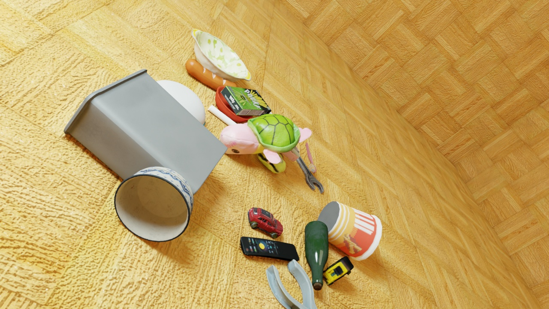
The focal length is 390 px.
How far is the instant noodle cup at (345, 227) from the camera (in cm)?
99.4
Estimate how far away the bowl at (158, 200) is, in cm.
60.4
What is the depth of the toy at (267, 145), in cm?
96.9
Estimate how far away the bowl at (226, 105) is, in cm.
107.2
